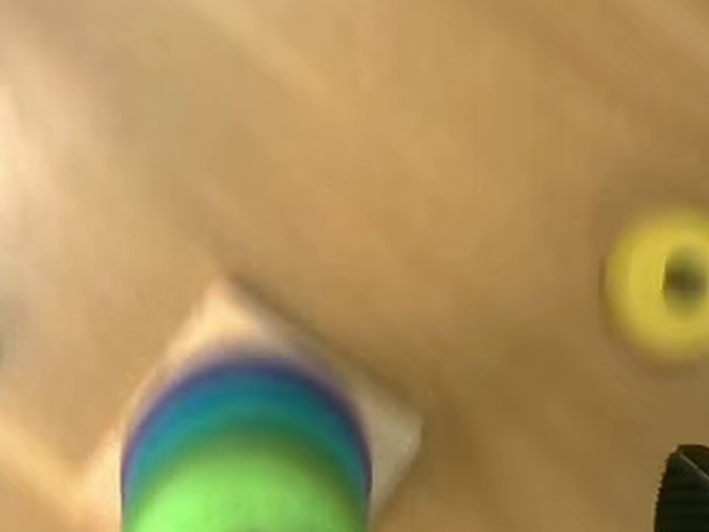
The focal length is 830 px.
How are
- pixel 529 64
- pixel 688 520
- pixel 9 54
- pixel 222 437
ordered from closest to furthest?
pixel 688 520, pixel 222 437, pixel 9 54, pixel 529 64

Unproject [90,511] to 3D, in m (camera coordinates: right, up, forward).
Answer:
(-0.091, -0.084, 0.287)

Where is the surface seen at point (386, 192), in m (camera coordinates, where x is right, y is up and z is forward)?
(0.011, 0.027, 0.296)

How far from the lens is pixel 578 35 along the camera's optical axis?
0.302 meters

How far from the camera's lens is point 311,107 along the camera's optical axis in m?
0.292

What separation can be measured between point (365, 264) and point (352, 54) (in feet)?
0.249

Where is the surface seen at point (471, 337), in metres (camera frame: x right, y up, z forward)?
(0.041, -0.025, 0.301)

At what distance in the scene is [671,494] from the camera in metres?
0.096

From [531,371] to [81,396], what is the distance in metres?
0.158

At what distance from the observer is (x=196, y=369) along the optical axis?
0.829 ft

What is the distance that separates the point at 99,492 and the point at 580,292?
0.179 meters

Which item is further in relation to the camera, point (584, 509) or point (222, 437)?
point (584, 509)

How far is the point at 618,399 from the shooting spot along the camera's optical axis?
308mm

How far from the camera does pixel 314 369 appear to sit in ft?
0.860

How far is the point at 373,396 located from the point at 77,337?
0.340 feet

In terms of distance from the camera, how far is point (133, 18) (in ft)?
0.930

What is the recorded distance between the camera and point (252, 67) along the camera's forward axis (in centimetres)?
28.9

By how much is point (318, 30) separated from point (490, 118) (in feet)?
0.229

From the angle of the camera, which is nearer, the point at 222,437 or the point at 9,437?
the point at 222,437

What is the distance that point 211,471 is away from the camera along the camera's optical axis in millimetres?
174

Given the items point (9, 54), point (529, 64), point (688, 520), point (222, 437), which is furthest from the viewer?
point (529, 64)

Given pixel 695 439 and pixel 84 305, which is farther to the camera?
pixel 695 439

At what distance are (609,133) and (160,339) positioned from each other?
178mm
